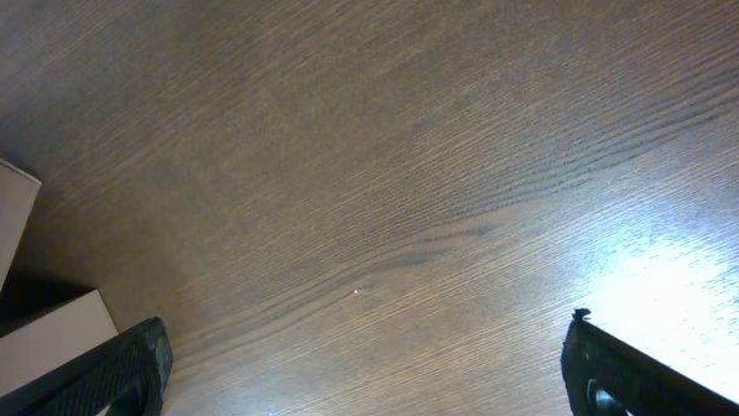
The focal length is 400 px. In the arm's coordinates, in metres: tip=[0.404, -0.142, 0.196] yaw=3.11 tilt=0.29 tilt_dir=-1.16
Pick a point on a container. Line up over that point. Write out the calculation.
Container: pixel (5, 268)
Spot straight below the gripper: (404, 193)
Offset right in the picture ≈ -0.286 m
Offset up in the picture ≈ -0.054 m
Picture right, in the arm's axes = (cos(yaw), sin(yaw)) = (cos(3.11), sin(3.11)) = (-1.000, 0.032)
Picture up, in the arm's axes = (-sin(yaw), cos(yaw)) = (-0.032, -1.000)
Move = offset right · picture right + offset up · picture up = -0.286 · (-1.000, 0.032) + (-0.054) · (-0.032, -1.000) = (0.288, 0.045) m
Goal = tip + move = (0.404, -0.142) + (0.288, 0.045) = (0.692, -0.097) m
Distance to move = √(0.288² + 0.045²) = 0.291 m
Lined up before moving (within 0.02 m)? 0.291 ≥ 0.02, so no
